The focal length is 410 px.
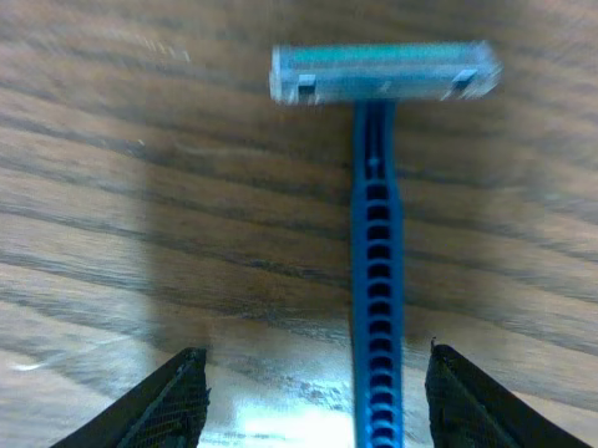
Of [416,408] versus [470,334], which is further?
[470,334]

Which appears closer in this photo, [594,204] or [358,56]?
[358,56]

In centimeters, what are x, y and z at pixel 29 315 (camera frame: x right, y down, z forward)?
(-6.7, 2.3, 10.2)

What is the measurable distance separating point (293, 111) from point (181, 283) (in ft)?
0.165

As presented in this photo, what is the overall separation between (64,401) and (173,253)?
4.9 centimetres

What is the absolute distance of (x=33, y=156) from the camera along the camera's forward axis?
0.318 ft

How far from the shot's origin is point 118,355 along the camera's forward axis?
103 mm

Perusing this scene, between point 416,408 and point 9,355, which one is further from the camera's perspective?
point 9,355

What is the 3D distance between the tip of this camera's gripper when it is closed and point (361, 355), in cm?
1.4

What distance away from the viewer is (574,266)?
0.102 meters

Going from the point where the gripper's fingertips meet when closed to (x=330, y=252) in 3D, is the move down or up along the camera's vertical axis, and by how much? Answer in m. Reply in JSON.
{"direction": "up", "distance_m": 0.027}

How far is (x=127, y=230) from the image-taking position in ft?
0.326

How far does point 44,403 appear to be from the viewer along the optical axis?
0.105m

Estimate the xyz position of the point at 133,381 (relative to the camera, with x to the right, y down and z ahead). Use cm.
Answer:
(-4.2, 4.0, 10.4)

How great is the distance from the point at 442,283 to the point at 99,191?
0.088 metres

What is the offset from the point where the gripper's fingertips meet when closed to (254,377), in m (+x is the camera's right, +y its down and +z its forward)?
(-0.013, 0.006, 0.009)

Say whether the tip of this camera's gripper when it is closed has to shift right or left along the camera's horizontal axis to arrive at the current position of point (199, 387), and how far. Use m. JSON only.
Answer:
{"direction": "left", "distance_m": 0.025}

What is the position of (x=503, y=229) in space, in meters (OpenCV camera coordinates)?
(0.052, 0.001, 0.100)

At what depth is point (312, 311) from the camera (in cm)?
10.2

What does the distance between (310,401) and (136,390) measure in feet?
0.161

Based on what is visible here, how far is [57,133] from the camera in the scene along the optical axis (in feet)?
0.316

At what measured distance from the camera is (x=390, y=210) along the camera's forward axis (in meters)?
0.093

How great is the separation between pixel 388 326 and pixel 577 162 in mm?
63

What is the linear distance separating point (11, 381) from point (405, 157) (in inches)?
4.51

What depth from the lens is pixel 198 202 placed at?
3.89 inches
